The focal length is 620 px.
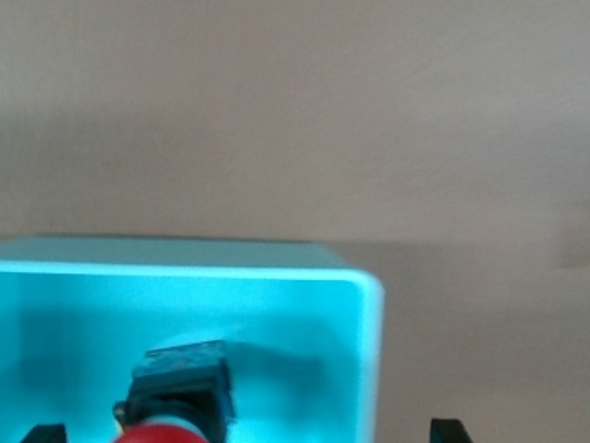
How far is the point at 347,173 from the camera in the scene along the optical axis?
0.821ft

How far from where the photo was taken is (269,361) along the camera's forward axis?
26.4cm

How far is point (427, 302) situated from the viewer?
262 mm

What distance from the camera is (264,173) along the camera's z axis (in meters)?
0.248

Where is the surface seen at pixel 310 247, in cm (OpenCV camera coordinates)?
(0.6, 1.0, 24.3)

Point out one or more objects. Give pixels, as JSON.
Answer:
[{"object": "cyan box", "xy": [374, 420]}]

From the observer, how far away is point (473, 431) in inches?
10.79

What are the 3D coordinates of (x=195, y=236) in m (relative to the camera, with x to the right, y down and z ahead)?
(-0.041, 0.006, 0.252)

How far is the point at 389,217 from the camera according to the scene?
25.5 centimetres

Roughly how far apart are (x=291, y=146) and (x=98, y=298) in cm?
10.2

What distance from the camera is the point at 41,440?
139 mm

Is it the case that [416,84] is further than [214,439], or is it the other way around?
[416,84]

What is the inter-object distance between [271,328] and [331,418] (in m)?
0.044

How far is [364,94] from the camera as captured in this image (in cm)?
24.5

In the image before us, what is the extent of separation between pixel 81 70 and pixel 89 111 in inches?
0.64

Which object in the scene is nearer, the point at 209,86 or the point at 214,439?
the point at 214,439

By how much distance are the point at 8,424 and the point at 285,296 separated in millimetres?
124

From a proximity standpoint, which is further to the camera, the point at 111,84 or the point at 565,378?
the point at 565,378
